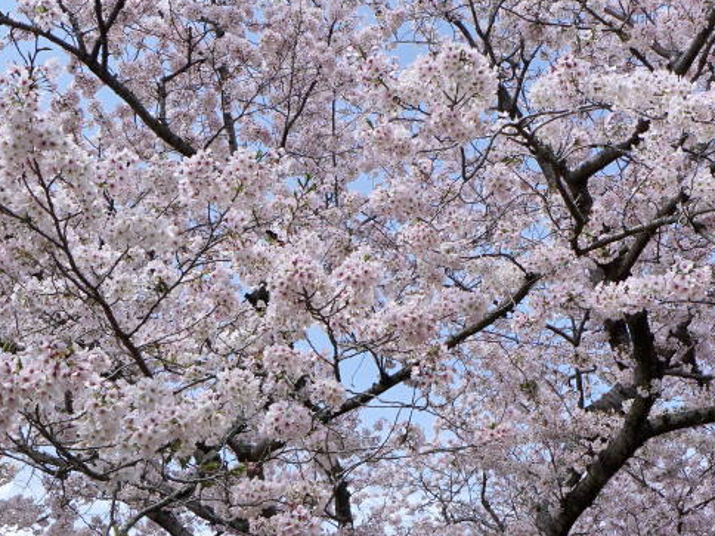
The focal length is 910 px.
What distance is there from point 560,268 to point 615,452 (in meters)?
1.20

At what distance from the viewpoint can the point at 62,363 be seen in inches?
132

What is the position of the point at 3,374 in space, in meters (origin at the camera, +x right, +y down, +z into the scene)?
(-1.24, 0.38, 3.28)

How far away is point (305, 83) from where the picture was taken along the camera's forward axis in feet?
24.4

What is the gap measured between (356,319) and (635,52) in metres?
3.37

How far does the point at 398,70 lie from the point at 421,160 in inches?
40.1

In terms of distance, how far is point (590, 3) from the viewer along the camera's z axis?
659 cm

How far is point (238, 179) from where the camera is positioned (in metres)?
4.15

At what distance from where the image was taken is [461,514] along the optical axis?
798cm

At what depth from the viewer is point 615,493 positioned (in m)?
7.76

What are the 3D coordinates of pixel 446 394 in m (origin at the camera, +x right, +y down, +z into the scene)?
(0.53, 0.75, 5.30)

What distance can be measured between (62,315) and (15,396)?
3.67 feet

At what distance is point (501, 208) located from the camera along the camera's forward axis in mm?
6705

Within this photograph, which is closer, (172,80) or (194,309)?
(194,309)

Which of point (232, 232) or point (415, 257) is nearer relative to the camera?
point (232, 232)

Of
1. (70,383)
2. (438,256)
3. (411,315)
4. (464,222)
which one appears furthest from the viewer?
(464,222)

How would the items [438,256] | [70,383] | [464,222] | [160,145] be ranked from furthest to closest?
[160,145]
[464,222]
[438,256]
[70,383]

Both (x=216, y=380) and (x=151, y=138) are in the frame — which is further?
(x=151, y=138)

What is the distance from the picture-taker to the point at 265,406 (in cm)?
420

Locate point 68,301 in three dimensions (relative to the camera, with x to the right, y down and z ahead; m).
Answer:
(-1.32, 0.17, 4.28)

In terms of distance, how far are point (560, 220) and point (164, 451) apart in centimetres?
265

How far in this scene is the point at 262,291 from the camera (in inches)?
200

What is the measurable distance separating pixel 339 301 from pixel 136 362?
904 mm
